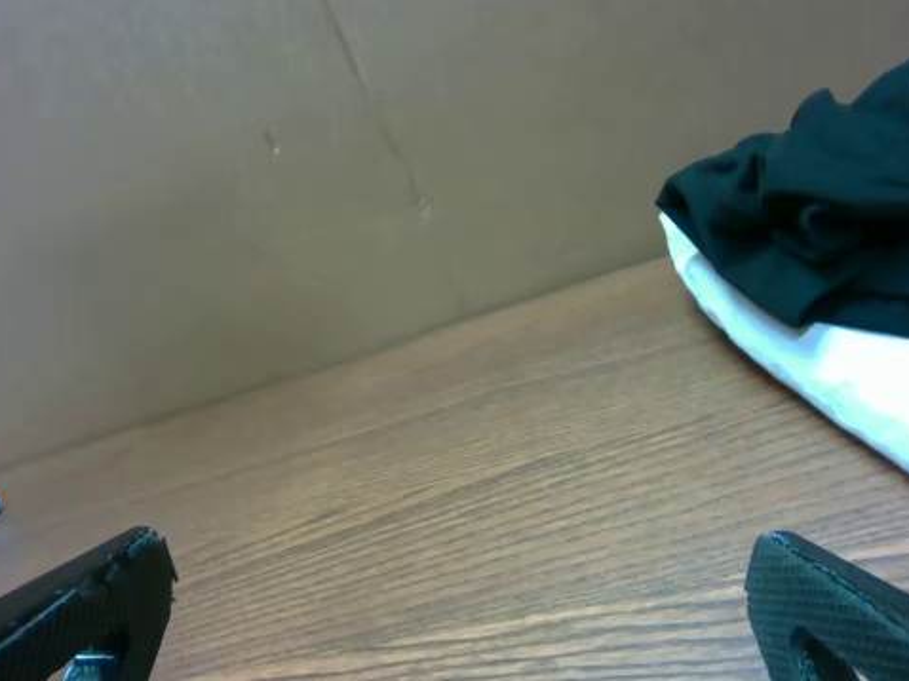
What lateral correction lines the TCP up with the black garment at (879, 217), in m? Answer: right 0.193
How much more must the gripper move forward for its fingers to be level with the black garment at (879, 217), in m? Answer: 0.210
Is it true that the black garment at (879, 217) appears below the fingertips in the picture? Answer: no
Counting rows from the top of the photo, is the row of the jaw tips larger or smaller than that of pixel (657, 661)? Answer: smaller
